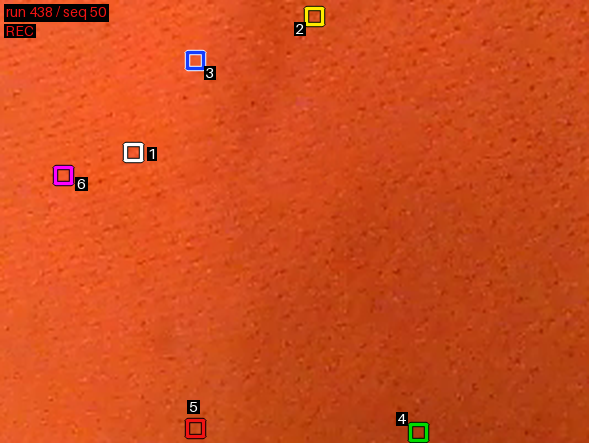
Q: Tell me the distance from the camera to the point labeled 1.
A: Roughly 10.4 centimeters
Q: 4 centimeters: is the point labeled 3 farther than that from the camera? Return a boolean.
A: True
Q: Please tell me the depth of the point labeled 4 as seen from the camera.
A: Roughly 9.2 centimeters
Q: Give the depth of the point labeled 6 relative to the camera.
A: Roughly 10.7 centimeters
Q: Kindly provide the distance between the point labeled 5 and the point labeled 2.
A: Roughly 4.9 centimeters
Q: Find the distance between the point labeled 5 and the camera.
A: Roughly 10.2 centimeters
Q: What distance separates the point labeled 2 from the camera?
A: Roughly 9.6 centimeters
